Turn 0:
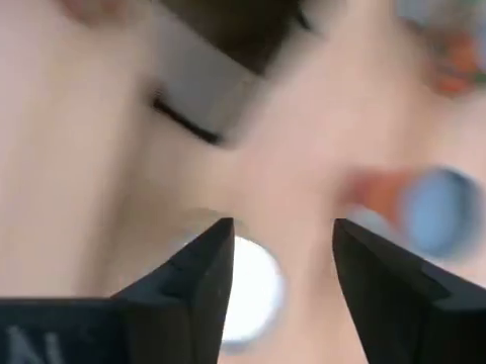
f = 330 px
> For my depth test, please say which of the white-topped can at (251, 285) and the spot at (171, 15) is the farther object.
white-topped can at (251, 285)
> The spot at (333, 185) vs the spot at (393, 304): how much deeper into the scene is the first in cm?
22.9
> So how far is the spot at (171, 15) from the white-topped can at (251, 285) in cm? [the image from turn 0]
22.9
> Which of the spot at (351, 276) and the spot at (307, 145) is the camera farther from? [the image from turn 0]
spot at (307, 145)
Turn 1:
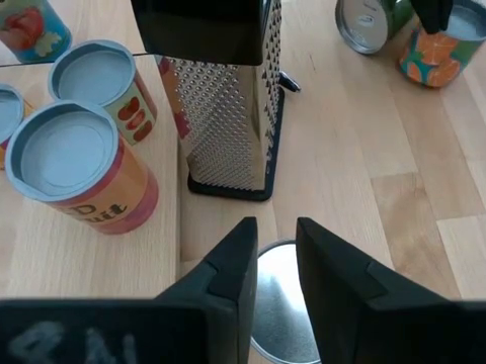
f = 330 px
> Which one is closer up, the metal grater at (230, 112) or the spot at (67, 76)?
metal grater at (230, 112)
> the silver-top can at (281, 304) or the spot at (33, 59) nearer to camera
silver-top can at (281, 304)
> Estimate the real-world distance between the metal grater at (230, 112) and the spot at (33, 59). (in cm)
30.2
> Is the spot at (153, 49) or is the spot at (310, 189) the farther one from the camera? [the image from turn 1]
spot at (310, 189)
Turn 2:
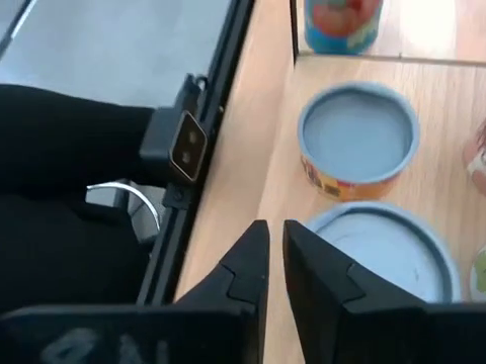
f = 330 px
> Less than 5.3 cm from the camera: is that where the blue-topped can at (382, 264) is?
nope
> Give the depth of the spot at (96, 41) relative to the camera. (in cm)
158.4
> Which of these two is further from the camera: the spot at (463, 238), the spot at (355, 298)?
spot at (463, 238)
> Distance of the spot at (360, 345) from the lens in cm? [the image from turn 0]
30.7
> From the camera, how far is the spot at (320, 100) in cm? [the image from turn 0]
29.2
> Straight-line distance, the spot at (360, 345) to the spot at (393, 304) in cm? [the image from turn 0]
28.4
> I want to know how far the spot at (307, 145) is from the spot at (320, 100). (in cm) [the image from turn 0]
4.2
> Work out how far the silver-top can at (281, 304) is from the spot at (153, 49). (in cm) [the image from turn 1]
14.6
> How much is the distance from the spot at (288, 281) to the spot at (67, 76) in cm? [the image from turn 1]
21.9
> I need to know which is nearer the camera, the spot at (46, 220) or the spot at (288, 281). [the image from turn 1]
spot at (288, 281)
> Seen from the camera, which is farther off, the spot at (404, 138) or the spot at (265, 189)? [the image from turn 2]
spot at (265, 189)
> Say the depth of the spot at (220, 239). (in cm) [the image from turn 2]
25.6
